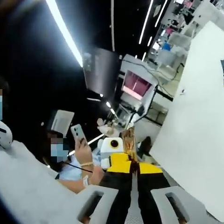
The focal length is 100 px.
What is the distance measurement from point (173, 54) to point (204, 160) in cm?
277.8

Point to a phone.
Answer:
(76, 132)

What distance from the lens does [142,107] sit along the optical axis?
0.68 m

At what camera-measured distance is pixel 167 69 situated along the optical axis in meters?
2.66

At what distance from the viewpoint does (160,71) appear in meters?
3.00

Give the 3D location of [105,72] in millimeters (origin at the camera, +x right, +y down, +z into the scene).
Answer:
(-61, -320, 751)

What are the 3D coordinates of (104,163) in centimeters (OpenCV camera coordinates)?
(-1.8, 10.2, 17.9)

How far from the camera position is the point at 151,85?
0.66 meters

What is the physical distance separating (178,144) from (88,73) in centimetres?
89.1

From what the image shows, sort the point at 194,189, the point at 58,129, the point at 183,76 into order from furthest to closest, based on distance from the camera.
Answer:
1. the point at 58,129
2. the point at 183,76
3. the point at 194,189

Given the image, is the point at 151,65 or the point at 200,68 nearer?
the point at 200,68

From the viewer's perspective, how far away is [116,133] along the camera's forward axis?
2324 millimetres

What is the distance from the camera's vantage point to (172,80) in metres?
2.96

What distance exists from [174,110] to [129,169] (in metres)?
0.48

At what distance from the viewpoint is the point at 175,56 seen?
6.214 ft

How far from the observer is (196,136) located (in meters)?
0.20

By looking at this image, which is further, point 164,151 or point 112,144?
point 164,151

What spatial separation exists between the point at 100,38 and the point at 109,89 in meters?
2.57
